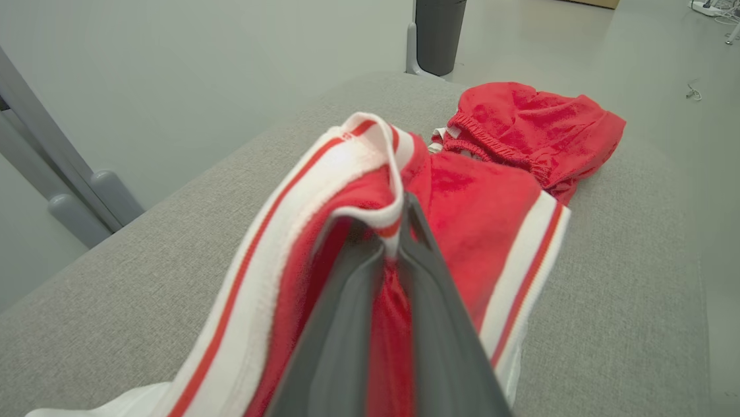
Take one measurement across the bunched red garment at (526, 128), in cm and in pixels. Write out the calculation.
Real span ≈ 16.1 cm
Edges: (460, 98), (603, 163)
Span in the image = √((603 - 460)² + (163 - 98)²) = 157 px
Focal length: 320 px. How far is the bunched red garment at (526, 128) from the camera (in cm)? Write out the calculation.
Distance from the camera = focal length × real span / span in the image = 320 × 16.1 / 157 = 32.8 cm
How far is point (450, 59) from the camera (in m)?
1.32
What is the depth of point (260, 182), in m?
0.33
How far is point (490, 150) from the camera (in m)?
0.33
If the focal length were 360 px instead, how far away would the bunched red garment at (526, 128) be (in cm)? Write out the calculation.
Distance from the camera = focal length × real span / span in the image = 360 × 16.1 / 157 = 36.9 cm
